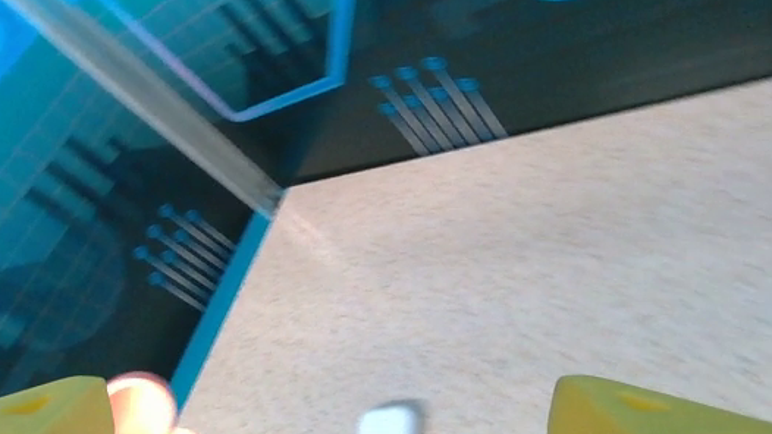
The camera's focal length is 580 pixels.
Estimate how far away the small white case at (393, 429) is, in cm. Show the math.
True size ≈ 6.0 cm
Opposite edges: (355, 429), (423, 429)
Apparent size = 423 - 355 = 68 px
Distance from the camera = focal length · true size / apparent size = 580 · 6.0 / 68 = 51.2 cm
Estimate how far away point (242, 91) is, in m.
0.78
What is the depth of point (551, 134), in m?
0.61
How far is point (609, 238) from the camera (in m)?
0.49
